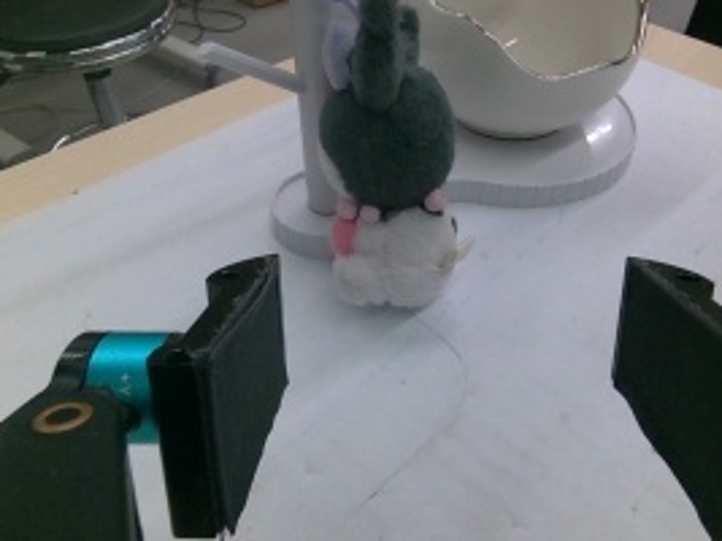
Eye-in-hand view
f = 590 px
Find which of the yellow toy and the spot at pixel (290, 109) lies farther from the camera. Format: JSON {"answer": null}
Is the plush toy less than 50 cm away from where the picture was taken? Format: JSON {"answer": true}
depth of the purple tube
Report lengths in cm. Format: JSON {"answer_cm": null}
Am I right that the spot at pixel (155, 509) is closer to the camera than the spot at pixel (571, 98), or not? Format: JSON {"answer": true}
